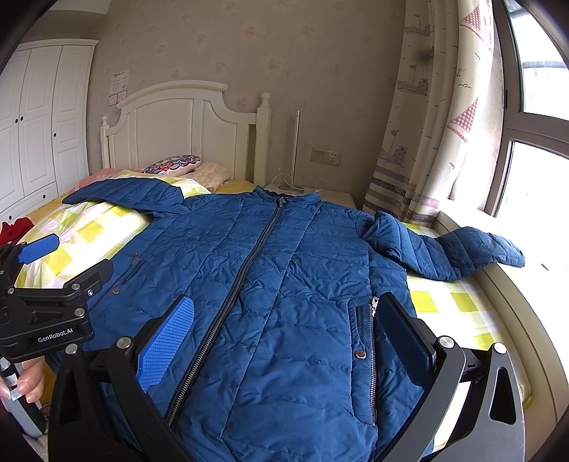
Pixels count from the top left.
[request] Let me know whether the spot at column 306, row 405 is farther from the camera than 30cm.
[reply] no
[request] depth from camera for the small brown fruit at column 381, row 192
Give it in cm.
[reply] not found
